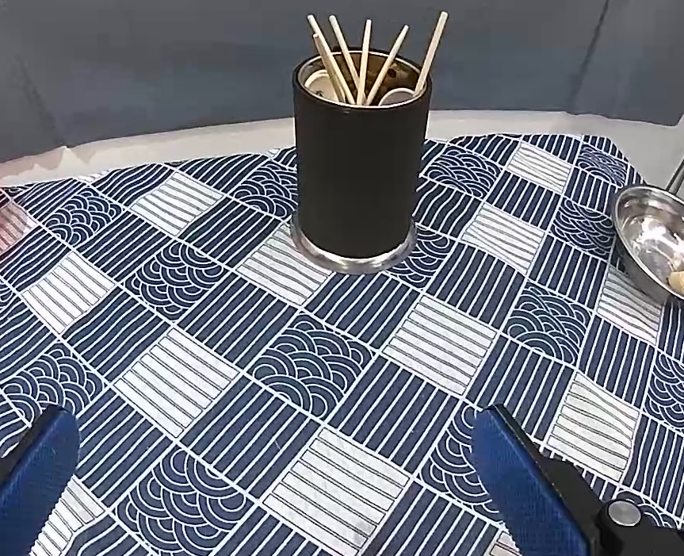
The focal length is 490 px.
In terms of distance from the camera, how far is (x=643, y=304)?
42.7 cm

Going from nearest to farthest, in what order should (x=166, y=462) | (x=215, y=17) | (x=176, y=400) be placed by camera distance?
(x=166, y=462), (x=176, y=400), (x=215, y=17)

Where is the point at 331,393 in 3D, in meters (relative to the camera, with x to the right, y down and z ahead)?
(-0.007, 0.087, 0.359)

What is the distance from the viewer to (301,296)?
16.31 inches

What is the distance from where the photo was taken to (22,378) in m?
0.340

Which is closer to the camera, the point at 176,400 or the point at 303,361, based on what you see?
the point at 176,400

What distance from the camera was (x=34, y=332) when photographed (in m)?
0.372

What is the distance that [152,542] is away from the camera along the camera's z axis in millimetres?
274

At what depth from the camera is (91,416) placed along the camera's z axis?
32.9cm

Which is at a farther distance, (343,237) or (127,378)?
(343,237)

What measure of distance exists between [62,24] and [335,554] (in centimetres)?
56.6

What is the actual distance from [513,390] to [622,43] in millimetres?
504

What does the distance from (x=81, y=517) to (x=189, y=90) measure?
1.517ft

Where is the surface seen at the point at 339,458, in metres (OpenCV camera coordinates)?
(0.001, 0.126, 0.327)

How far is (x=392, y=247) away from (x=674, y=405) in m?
0.306

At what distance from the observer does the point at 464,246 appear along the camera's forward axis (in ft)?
1.502

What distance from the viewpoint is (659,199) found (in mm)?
473

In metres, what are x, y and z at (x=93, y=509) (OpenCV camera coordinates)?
(-0.170, 0.166, 0.282)

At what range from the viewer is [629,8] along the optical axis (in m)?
0.489

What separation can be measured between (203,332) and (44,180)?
1.097 feet

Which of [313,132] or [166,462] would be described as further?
[313,132]

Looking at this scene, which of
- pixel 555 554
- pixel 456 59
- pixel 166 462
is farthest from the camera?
pixel 456 59

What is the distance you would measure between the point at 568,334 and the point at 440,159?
0.253 meters
